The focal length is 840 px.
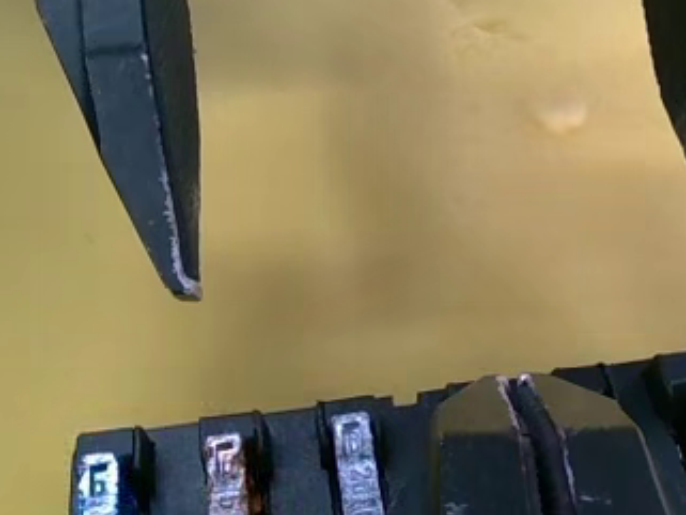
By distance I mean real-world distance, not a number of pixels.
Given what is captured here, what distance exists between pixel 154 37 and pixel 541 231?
0.270ft

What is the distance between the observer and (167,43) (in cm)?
12.4

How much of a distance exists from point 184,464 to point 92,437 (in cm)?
1.2

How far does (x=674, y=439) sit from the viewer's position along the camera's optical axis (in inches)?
4.48

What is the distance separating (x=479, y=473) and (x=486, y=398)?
21mm

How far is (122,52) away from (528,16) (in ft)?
0.402

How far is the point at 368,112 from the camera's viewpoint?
189 millimetres

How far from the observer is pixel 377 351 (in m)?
0.149

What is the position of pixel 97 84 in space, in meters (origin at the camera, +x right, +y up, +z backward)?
(-0.031, 0.022, -0.114)

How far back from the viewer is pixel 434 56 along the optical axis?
0.200 meters

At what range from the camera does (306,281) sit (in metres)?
0.160

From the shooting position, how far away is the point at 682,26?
0.417ft

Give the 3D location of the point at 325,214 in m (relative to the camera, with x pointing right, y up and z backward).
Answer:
(-0.003, 0.008, -0.170)

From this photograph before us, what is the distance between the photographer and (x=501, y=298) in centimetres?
15.5

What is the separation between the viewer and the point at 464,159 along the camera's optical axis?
0.586 feet

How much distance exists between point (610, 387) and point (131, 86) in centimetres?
7.8

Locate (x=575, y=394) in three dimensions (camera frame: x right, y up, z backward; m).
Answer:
(0.026, -0.015, -0.090)

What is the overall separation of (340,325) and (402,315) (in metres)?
0.011
